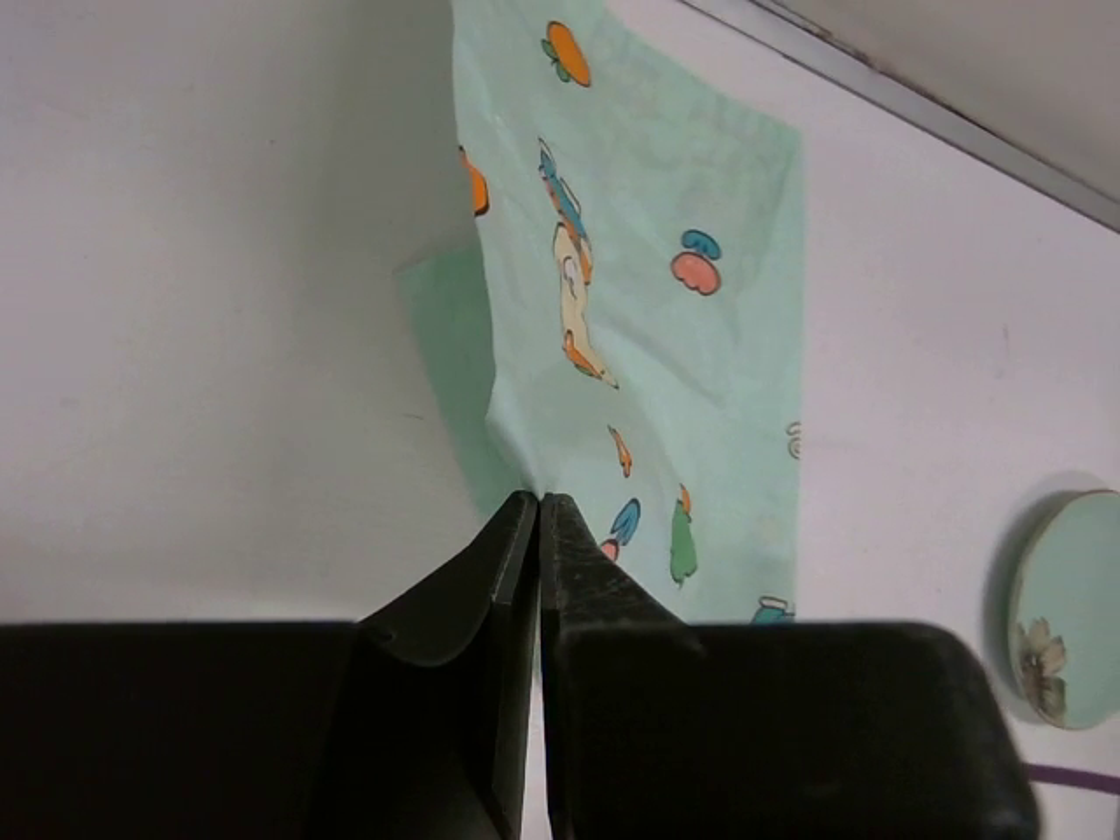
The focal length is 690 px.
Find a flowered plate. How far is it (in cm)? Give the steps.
Pixel: (1063, 629)
Endpoints: (1064, 504), (1064, 727)
Apparent size = 727 - 504 = 223 px
Physical size ≈ 18.8 cm
Distance from the camera = focal length · physical size / apparent size = 690 · 18.8 / 223 = 58.2 cm
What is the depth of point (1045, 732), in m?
0.576
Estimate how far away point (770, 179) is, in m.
0.426
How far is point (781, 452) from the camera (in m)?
0.440
